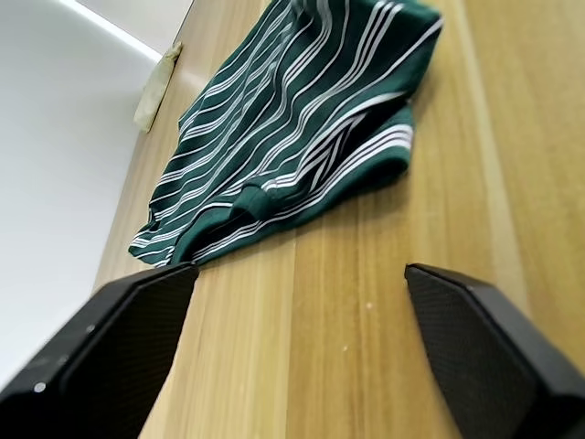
the spot at (x=312, y=424) depth from viewpoint:
12.1cm
front-most of the spot at (x=281, y=74), the spot at (x=142, y=147):
the spot at (x=281, y=74)
measured distance the spot at (x=389, y=323) to the spot at (x=373, y=238):
3.7cm
the spot at (x=389, y=323) camera range:
11.0cm
distance from camera to the spot at (x=297, y=337):
14.2cm
range to the spot at (x=373, y=238):
12.5cm
camera range to the spot at (x=224, y=379):
18.0cm
